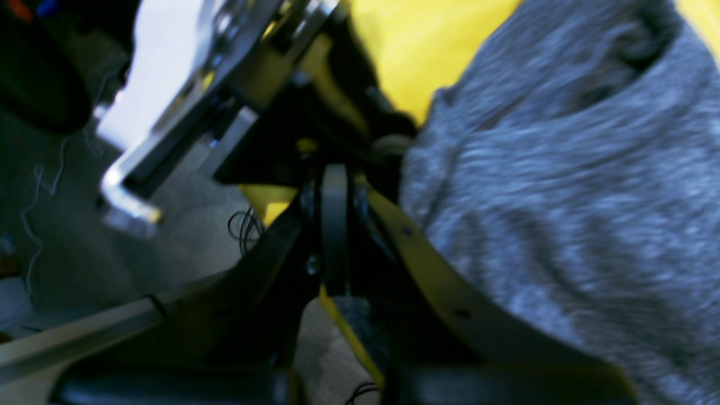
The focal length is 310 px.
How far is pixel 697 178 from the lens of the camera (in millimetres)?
129

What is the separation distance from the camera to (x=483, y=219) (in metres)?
0.148

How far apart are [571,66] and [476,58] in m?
0.044

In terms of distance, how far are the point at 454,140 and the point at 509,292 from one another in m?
0.078

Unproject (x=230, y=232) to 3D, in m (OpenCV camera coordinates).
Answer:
(-0.404, 0.092, 0.975)

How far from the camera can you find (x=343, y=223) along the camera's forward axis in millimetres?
96

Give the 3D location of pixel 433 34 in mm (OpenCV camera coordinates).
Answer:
(41, -91, 167)

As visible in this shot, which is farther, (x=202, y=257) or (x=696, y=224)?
(x=202, y=257)

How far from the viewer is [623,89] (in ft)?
0.458

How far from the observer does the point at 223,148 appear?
0.104 metres

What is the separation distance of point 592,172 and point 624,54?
0.057m

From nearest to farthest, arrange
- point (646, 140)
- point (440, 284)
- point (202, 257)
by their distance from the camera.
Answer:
point (440, 284)
point (646, 140)
point (202, 257)

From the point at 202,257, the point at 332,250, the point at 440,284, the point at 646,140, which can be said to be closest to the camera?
the point at 440,284

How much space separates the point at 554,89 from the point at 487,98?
0.030 metres

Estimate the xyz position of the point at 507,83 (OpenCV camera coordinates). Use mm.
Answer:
(75, -60, 155)

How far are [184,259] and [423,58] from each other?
1085 mm

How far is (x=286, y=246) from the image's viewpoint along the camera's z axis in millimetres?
79

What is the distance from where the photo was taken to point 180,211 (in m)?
1.020

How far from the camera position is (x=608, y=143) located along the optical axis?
14.0cm

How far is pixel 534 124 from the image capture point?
151mm

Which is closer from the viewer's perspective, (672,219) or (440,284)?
(440,284)

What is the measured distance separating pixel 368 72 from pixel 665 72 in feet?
0.429
